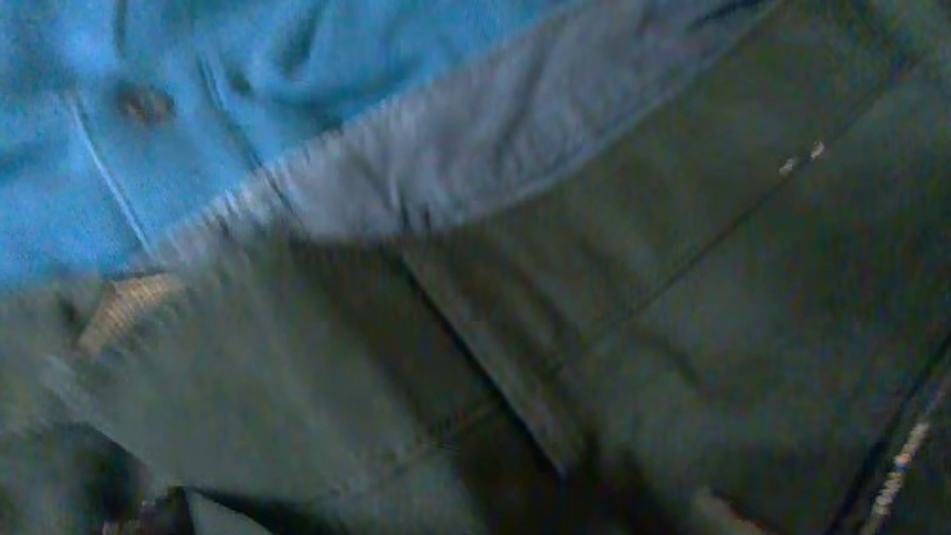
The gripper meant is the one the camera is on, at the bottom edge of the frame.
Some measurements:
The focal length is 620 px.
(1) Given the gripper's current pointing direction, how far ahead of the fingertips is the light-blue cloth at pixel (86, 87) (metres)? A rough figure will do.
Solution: About 0.10 metres.
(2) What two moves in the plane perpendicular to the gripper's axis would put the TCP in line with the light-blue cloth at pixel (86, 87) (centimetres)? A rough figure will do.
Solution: Shift 10 centimetres left and 5 centimetres up.
